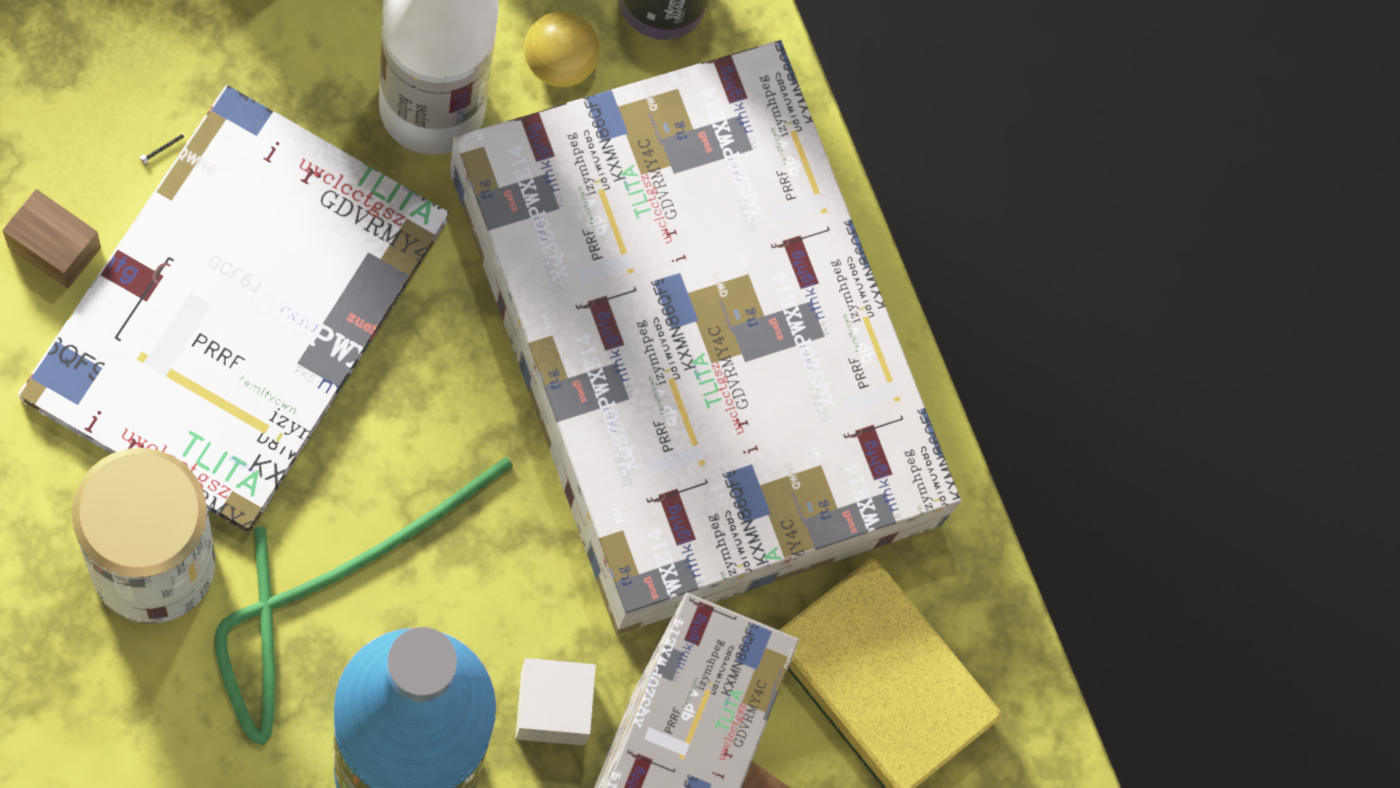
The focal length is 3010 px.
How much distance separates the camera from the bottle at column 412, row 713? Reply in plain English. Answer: The bottle at column 412, row 713 sits about 4.4 ft away.
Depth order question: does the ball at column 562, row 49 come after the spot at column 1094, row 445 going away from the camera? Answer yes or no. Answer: No
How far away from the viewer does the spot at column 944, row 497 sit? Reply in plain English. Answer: Roughly 5.3 ft.
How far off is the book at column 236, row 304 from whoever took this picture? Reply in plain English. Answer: I'd say 5.4 ft.
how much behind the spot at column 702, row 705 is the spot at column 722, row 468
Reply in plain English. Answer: Close to 0.8 ft.
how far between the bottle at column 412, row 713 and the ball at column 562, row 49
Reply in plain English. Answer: approx 1.5 ft
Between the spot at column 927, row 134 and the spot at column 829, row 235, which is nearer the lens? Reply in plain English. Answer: The spot at column 829, row 235 sits closer.
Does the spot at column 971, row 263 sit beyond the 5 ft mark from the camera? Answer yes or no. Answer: Yes
